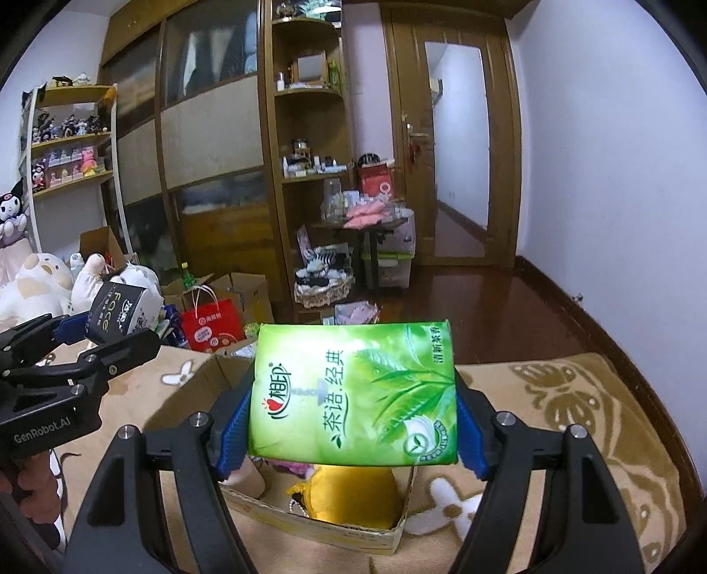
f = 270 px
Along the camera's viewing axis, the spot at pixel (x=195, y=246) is 1418 millimeters out.
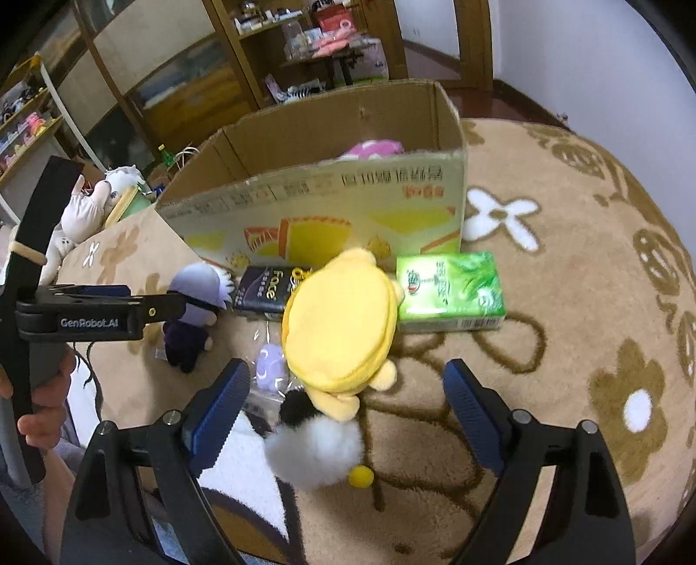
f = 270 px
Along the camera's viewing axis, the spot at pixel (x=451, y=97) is 1355 millimeters out.
